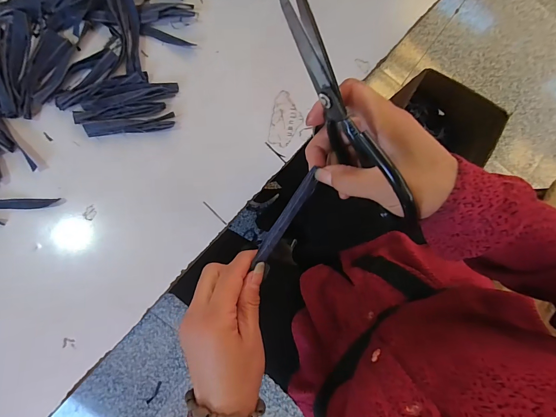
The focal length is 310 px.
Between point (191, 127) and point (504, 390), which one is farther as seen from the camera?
point (191, 127)

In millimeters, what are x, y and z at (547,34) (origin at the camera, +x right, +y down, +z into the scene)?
(1049, -678, 1227)

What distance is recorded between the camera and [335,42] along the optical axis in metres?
0.335

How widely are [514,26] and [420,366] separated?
4.929ft

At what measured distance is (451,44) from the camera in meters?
1.189

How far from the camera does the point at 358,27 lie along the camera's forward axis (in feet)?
1.112

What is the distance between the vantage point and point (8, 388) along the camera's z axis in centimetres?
30.3

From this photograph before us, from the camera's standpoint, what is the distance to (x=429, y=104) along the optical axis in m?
0.988

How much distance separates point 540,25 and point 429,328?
4.969 ft

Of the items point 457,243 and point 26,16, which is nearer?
point 457,243

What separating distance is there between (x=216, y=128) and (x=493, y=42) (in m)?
1.376

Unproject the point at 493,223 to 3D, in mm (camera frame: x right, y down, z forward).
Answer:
(149, 10, 219)

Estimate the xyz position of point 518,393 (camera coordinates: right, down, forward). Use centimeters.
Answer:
(14.7, 11.4, 19.6)

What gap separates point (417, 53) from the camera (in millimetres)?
1156

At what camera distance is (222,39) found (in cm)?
31.9

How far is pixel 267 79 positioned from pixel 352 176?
0.531 feet

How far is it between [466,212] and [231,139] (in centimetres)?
22.2

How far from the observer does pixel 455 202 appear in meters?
0.212

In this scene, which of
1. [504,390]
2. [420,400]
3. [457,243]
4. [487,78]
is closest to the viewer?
[504,390]

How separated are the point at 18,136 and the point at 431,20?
4.376ft

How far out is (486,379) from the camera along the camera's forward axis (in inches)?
8.40

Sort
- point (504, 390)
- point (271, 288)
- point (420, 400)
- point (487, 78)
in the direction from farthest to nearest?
point (487, 78), point (271, 288), point (420, 400), point (504, 390)

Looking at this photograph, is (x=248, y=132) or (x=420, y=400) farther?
(x=248, y=132)
